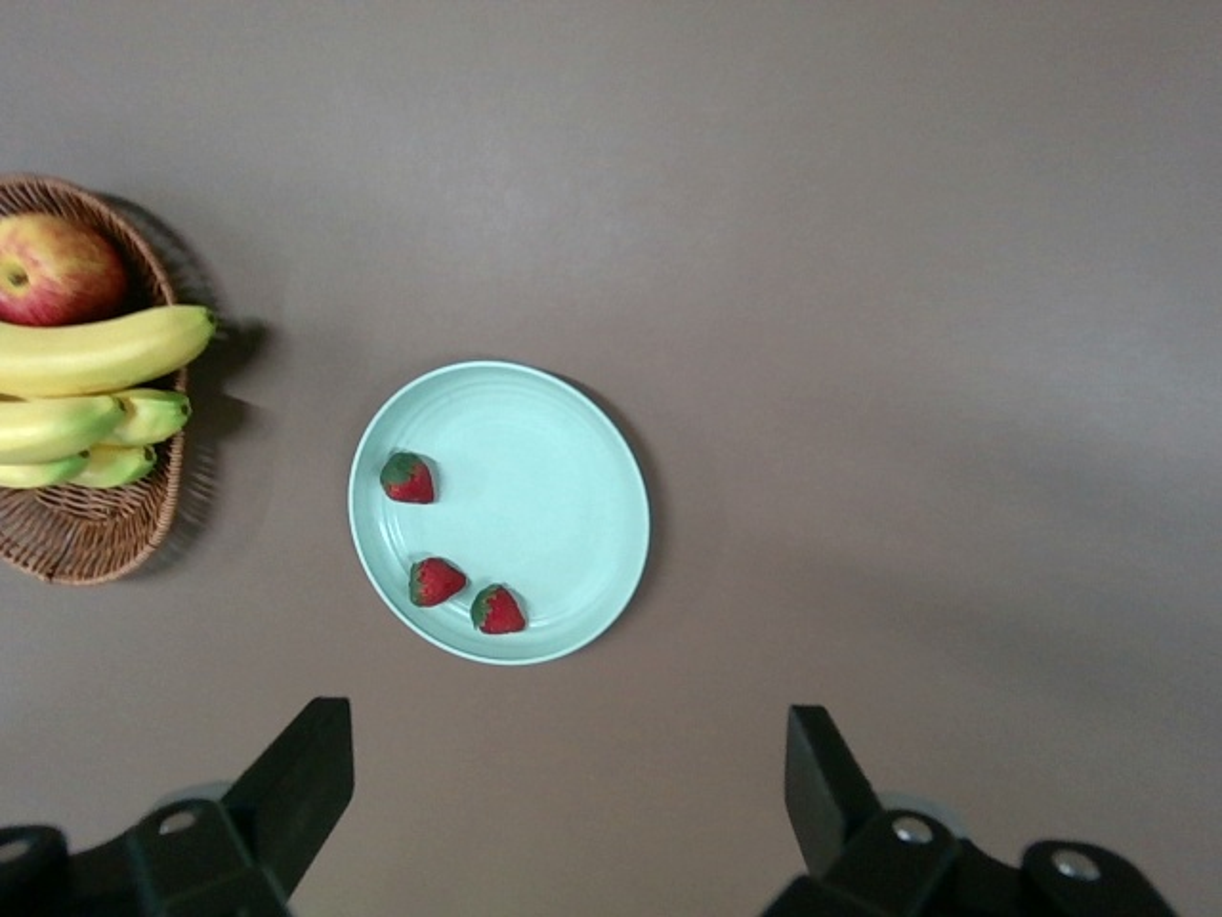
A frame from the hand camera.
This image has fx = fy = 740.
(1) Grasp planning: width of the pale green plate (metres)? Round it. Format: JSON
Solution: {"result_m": 0.20}
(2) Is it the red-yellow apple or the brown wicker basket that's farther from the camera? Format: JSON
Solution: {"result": "brown wicker basket"}
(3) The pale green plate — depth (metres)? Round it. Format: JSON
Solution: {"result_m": 0.47}
